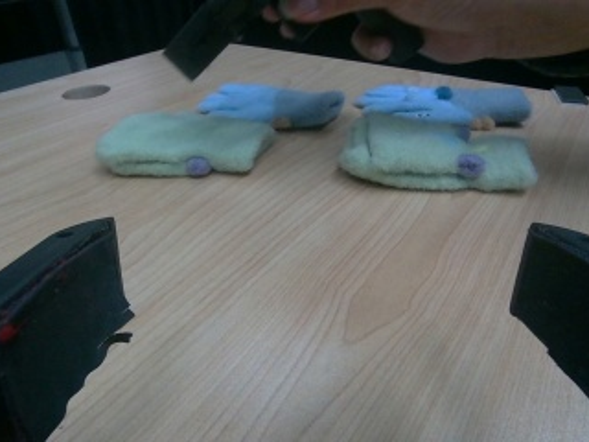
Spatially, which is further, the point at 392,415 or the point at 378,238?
the point at 378,238

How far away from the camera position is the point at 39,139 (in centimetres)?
32.4

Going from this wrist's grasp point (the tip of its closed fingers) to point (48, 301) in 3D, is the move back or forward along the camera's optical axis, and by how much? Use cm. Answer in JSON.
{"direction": "back", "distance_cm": 5.0}

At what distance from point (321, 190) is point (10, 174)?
0.723 feet

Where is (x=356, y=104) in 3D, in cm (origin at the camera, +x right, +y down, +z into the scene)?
(5.5, -10.6, 36.4)

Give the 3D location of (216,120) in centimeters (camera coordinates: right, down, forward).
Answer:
(-5.8, -7.4, 29.5)

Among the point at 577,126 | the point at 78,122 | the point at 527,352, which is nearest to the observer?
the point at 527,352

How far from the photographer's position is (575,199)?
0.785 ft

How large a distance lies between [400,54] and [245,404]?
209mm

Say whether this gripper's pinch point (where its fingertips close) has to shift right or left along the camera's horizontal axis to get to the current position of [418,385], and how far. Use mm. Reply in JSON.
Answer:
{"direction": "right", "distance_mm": 38}

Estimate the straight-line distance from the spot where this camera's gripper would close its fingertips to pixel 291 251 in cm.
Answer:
8.9

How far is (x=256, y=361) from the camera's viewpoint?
5.89 inches

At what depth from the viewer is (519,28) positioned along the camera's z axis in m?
0.215

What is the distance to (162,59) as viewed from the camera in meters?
0.526

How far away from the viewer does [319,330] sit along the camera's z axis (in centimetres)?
16.2

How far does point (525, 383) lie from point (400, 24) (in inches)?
7.49

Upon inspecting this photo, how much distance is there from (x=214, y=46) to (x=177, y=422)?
19.5cm

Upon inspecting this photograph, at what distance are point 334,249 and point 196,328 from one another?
7.9 cm

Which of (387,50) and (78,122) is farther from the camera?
(78,122)

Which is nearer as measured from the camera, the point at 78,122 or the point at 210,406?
the point at 210,406

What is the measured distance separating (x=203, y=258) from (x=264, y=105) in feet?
0.629

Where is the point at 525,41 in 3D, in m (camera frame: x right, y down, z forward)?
(0.125, -0.098, 0.220)

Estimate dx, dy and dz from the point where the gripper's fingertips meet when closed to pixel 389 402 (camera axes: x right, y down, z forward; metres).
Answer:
(0.027, 0.054, 0.023)

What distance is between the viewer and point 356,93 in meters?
0.398

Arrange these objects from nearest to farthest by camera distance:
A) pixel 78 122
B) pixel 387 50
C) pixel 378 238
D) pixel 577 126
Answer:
1. pixel 378 238
2. pixel 387 50
3. pixel 577 126
4. pixel 78 122

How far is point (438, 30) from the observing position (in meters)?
0.224

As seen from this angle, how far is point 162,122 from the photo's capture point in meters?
0.287
